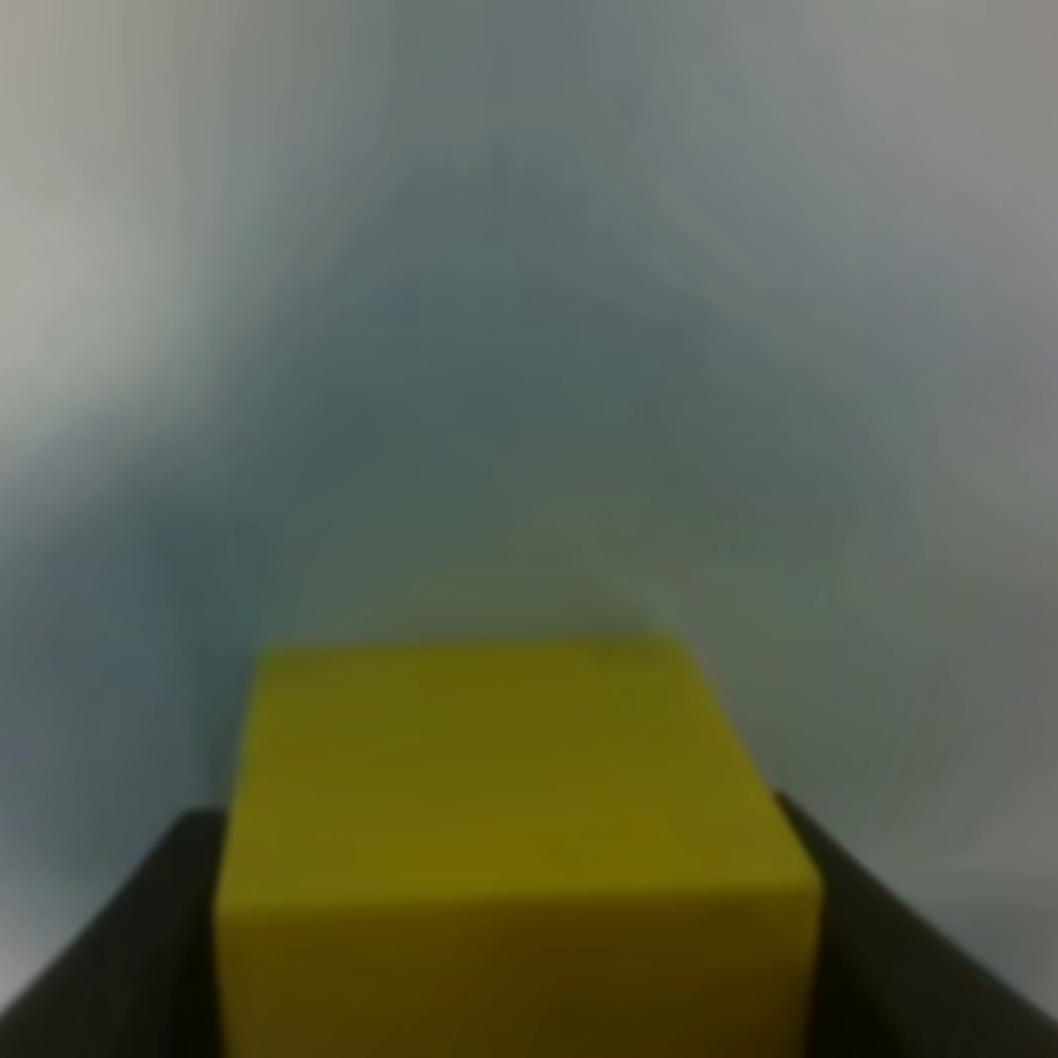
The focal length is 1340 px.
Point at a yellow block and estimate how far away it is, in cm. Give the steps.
Location: (521, 849)
Endpoints: (228, 849), (801, 849)
Span in the image = 801 - 228 = 573 px
Real span ≈ 4.4 cm
Depth = focal length · real span / span in the image = 1340 · 4.4 / 573 = 10.3 cm
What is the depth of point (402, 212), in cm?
11.0
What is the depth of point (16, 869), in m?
0.106
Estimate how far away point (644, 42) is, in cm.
10.7
